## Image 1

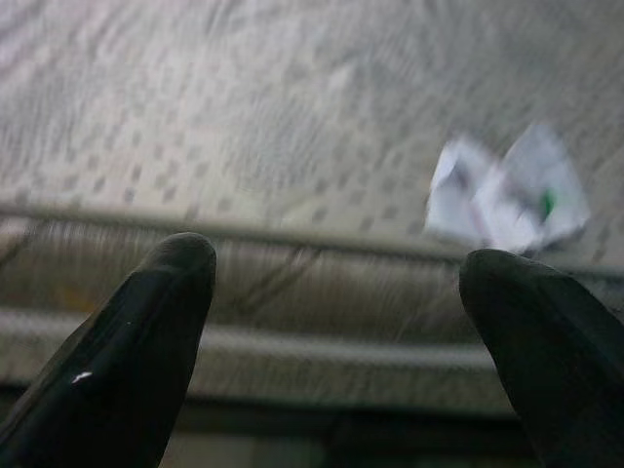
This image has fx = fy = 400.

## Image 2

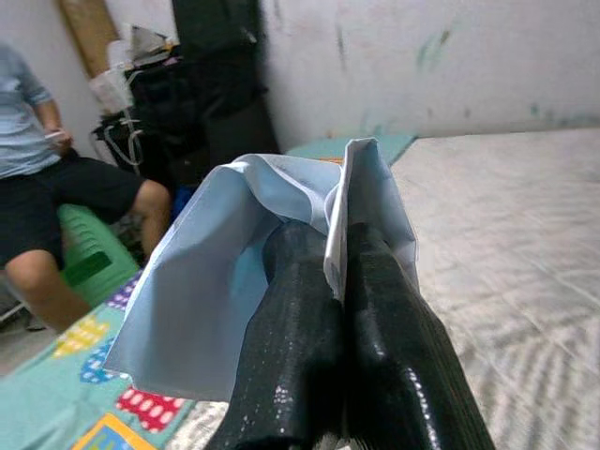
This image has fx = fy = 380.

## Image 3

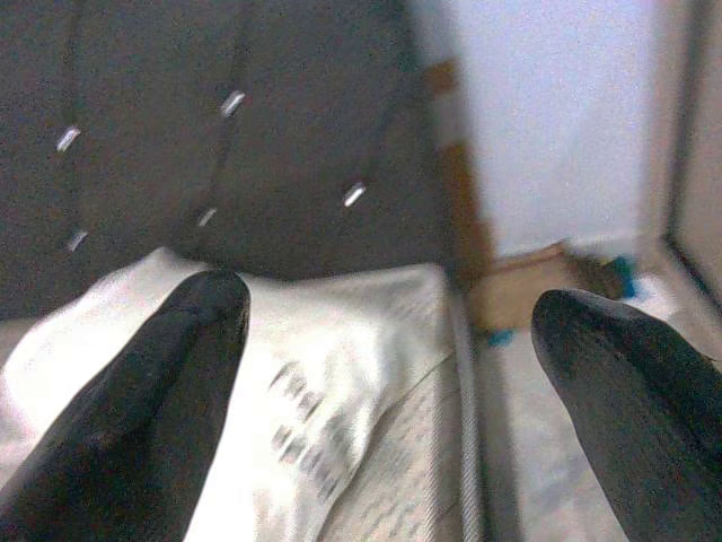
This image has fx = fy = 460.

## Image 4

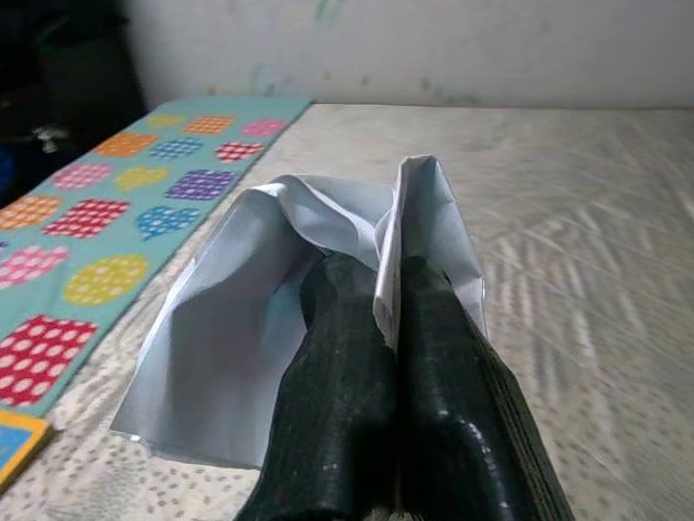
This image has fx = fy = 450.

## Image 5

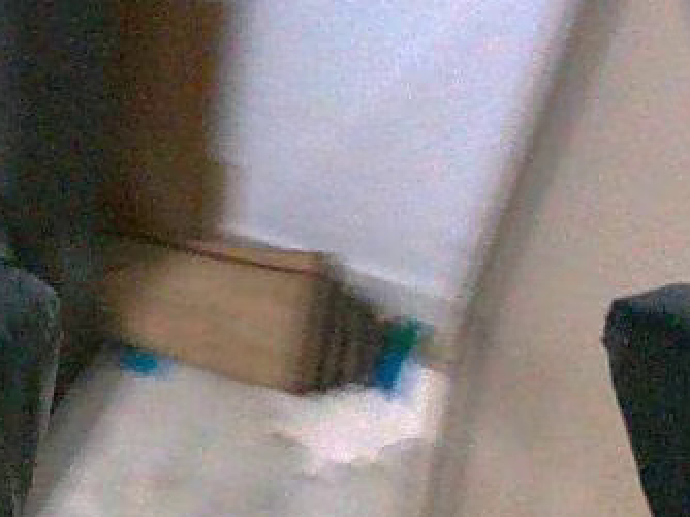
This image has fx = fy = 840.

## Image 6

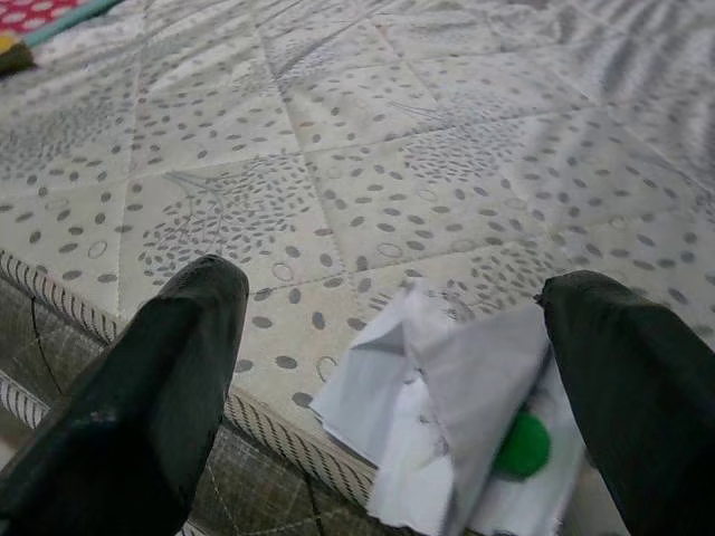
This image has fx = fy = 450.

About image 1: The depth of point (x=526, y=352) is 8 centimeters.
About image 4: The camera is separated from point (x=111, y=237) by 87 centimeters.
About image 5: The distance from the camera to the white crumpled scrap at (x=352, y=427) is 115 centimeters.
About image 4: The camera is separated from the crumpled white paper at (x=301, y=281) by 11 centimeters.
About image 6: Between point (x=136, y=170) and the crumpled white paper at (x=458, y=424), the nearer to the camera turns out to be the crumpled white paper at (x=458, y=424).
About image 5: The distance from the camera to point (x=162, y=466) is 103 centimeters.
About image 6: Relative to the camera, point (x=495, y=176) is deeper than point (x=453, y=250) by 4 centimeters.
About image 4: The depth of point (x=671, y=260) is 74 centimeters.
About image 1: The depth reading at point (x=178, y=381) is 8 centimeters.
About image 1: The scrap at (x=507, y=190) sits 23 centimeters from the camera.
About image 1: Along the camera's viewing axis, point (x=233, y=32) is 35 centimeters out.
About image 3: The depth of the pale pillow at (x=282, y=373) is 48 centimeters.
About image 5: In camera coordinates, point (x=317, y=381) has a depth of 118 centimeters.
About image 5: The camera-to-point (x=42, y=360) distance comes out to 9 centimeters.
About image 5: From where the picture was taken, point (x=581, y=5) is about 98 centimeters away.
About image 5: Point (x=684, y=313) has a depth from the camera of 9 centimeters.
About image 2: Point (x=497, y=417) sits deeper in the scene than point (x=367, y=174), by 36 centimeters.
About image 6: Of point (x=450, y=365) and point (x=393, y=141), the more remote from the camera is point (x=393, y=141).
